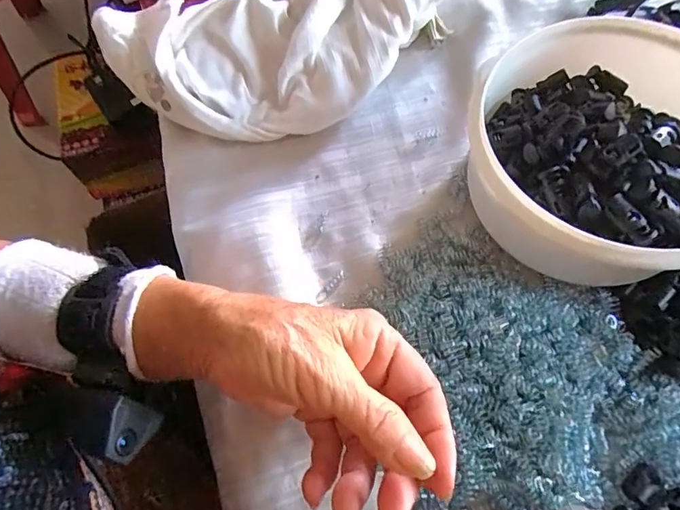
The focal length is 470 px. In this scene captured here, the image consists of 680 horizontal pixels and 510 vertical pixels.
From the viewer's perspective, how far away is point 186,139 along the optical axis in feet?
1.176

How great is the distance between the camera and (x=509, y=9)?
384mm

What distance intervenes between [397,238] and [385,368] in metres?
0.119

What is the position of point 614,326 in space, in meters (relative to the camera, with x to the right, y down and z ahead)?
(0.160, 0.041, 0.280)

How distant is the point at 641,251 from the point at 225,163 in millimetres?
274

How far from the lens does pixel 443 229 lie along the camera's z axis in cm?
32.5

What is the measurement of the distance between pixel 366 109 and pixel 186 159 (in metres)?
0.148

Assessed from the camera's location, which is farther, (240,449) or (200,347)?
(240,449)

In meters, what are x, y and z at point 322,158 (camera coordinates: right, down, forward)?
(-0.013, -0.074, 0.352)

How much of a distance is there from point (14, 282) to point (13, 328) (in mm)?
26

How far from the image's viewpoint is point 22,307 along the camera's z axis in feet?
0.834

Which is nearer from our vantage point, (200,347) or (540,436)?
(200,347)

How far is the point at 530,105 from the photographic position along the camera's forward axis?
28.7cm

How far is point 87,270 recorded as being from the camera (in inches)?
10.23

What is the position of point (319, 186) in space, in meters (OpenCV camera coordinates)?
(-0.015, -0.051, 0.344)

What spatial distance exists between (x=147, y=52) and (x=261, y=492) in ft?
1.027

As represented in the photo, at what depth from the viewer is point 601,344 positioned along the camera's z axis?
0.276 metres

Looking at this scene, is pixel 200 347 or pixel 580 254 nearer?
pixel 200 347

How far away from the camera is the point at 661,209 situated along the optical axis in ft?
0.792

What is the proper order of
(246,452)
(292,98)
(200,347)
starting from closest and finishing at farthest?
1. (200,347)
2. (246,452)
3. (292,98)

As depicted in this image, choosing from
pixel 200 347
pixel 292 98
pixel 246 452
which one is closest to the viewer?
pixel 200 347

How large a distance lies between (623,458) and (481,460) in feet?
0.259

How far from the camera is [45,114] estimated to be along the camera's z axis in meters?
0.976
